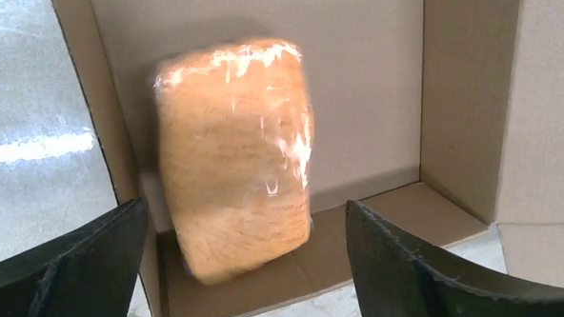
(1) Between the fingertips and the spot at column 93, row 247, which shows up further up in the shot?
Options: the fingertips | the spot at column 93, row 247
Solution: the fingertips
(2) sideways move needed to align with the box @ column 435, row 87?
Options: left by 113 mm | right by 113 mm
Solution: right by 113 mm
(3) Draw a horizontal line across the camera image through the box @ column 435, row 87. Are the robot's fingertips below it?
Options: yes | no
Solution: yes
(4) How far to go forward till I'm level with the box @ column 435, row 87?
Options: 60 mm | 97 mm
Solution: 97 mm
